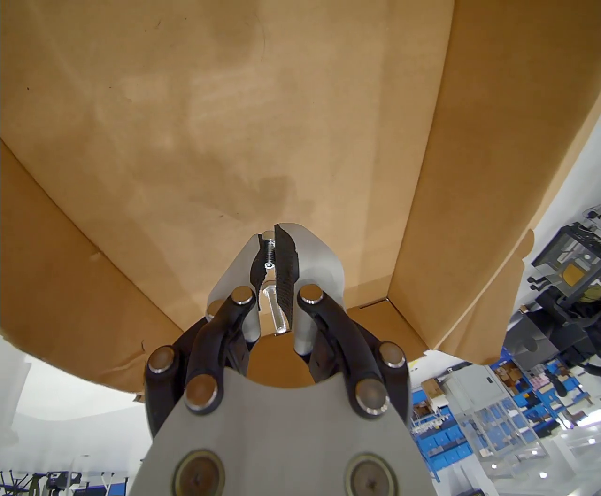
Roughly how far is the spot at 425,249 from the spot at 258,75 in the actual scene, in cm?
Somewhere around 15.8 cm.
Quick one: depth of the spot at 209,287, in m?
0.167 m or so.
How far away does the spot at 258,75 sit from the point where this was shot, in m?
Estimated at 0.093 m.
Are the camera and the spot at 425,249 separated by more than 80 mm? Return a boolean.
true
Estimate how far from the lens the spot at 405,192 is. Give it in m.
Roughly 0.154 m from the viewpoint.
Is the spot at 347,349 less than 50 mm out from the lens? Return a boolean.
false
